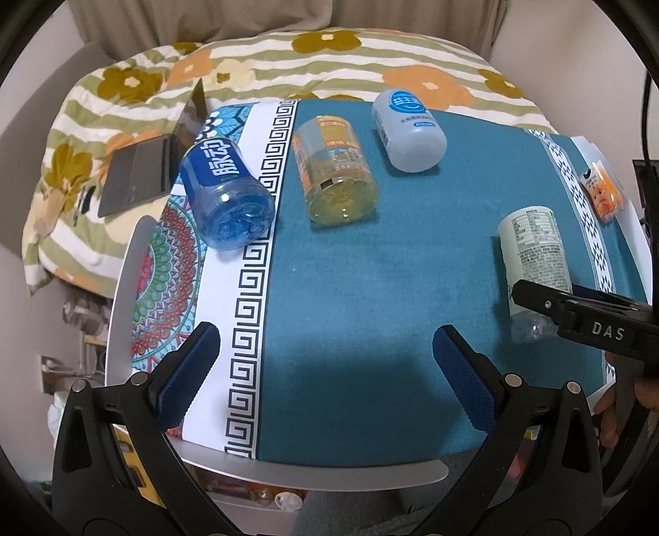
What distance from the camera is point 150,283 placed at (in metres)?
0.19

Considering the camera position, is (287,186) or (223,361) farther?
(287,186)

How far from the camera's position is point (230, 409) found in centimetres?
15.9

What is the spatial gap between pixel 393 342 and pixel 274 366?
92 millimetres

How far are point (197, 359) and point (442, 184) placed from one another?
0.26 metres

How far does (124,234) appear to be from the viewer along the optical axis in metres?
0.45

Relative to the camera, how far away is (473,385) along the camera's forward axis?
2.77 inches

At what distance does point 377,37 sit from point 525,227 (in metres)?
1.00

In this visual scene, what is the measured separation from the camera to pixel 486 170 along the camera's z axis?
24.6cm

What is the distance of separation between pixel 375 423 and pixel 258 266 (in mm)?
156

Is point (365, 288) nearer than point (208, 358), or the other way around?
point (208, 358)

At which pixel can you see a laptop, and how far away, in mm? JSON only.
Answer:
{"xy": [153, 161], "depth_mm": 534}

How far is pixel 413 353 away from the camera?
0.17m

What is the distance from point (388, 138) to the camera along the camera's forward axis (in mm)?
213

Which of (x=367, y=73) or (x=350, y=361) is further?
(x=367, y=73)

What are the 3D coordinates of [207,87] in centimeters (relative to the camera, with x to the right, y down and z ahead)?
(-40.1, -55.1, 64.5)

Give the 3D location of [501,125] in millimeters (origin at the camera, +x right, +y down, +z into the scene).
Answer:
(268, -198, 290)

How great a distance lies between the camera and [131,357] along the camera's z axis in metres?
0.16
